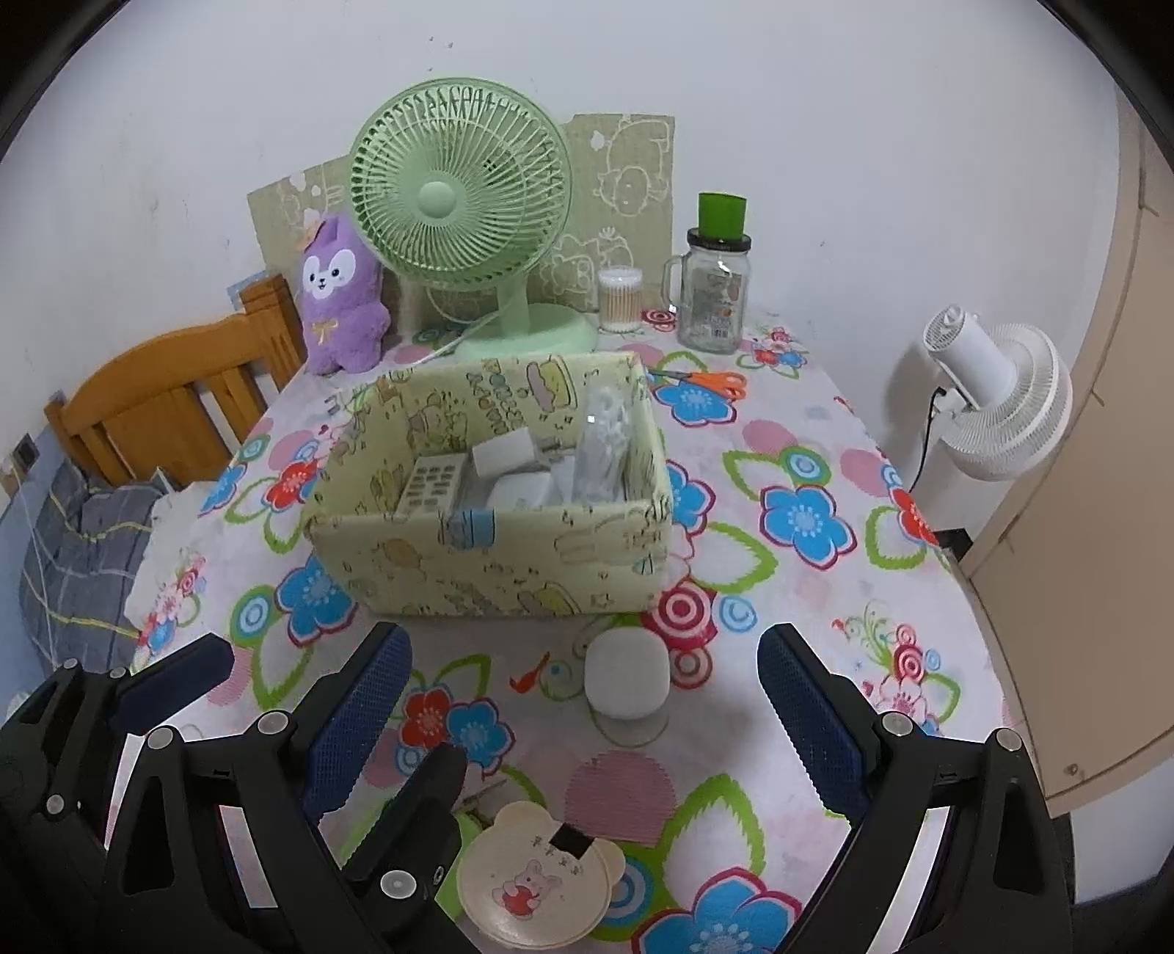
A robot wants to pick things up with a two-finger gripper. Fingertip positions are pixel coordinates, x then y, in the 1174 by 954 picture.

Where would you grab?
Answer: [[553, 696], [696, 658]]

